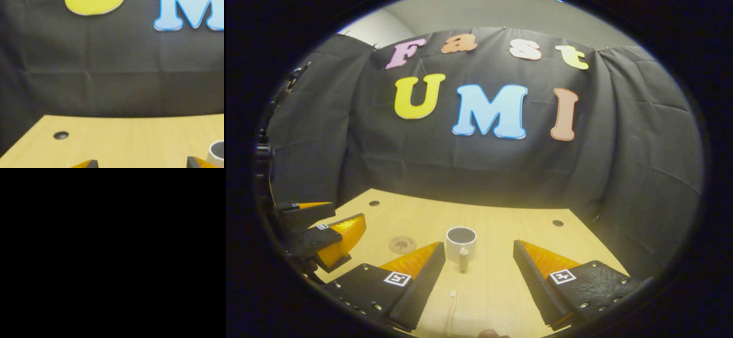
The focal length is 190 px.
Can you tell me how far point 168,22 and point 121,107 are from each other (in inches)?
19.85

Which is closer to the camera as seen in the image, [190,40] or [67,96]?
[190,40]

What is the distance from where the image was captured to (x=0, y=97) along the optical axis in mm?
1001

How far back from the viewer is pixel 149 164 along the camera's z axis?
452mm

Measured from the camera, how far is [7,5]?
33.72 inches

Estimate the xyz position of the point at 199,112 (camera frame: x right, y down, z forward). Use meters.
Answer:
(0.420, 0.163, 0.815)

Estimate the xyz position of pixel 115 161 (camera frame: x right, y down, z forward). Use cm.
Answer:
(0.3, 25.1, 48.5)

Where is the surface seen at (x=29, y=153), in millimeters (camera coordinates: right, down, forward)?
(-279, 253, 519)

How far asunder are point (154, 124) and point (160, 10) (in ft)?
1.860

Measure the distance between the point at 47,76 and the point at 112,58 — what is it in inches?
14.06

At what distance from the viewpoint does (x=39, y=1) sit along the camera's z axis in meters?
0.835

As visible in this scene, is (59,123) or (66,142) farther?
(59,123)

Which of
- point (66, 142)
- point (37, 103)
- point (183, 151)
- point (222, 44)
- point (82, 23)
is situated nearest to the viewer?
point (183, 151)

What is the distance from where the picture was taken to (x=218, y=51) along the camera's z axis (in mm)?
719

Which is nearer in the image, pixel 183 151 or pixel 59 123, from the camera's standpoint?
pixel 183 151

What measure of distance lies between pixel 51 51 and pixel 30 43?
14.6cm

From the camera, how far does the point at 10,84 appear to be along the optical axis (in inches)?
38.25

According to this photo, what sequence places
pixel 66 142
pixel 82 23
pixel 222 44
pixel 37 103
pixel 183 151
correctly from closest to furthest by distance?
pixel 183 151, pixel 66 142, pixel 222 44, pixel 82 23, pixel 37 103

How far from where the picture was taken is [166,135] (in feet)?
1.956

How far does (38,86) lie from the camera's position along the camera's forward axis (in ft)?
3.103

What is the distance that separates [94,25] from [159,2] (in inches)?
12.82

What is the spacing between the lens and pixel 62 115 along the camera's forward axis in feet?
3.178

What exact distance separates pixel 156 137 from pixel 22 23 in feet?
3.005
